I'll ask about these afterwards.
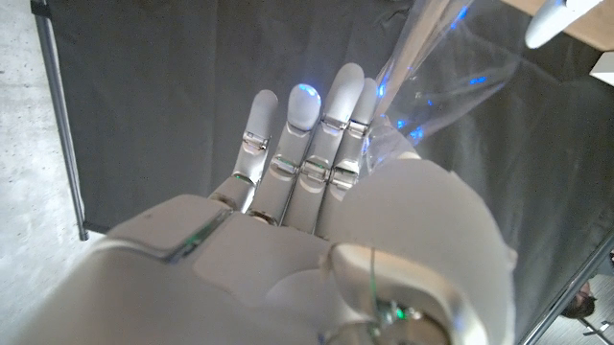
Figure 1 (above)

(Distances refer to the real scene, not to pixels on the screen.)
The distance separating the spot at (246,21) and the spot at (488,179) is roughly 70 centimeters.
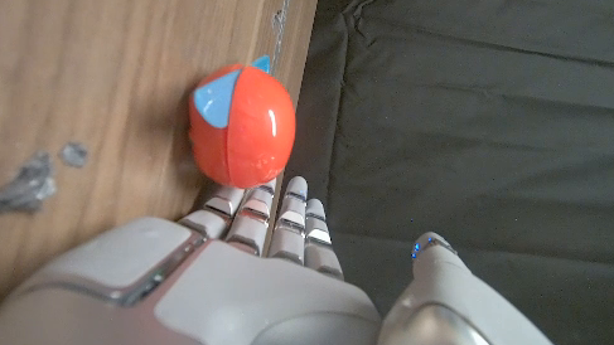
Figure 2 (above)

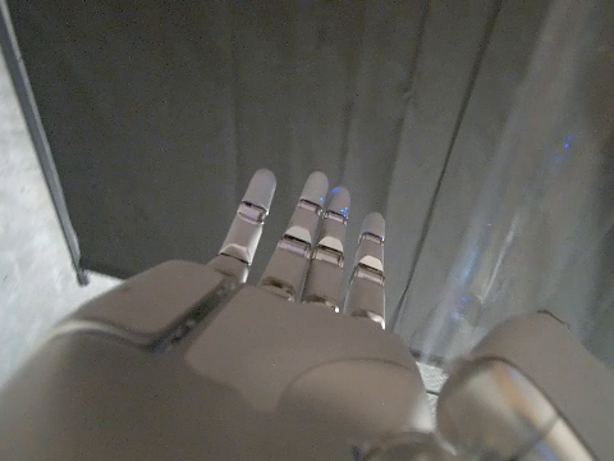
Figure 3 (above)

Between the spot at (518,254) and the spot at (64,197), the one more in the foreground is the spot at (518,254).
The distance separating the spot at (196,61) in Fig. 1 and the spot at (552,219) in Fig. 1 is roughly 103 centimeters.
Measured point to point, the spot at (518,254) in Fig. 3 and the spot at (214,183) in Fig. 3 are 59 centimeters apart.
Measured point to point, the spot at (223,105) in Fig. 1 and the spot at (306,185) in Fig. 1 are 51 centimeters apart.
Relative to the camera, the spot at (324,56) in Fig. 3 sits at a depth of 44 centimeters.
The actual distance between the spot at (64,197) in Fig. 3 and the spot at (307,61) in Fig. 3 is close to 61 centimeters.
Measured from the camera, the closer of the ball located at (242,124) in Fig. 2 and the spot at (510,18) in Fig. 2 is the ball located at (242,124) in Fig. 2.
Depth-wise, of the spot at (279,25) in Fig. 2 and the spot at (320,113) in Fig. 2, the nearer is the spot at (279,25) in Fig. 2.
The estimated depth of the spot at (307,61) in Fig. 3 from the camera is 45 centimeters.
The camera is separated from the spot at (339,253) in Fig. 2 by 55 centimeters.
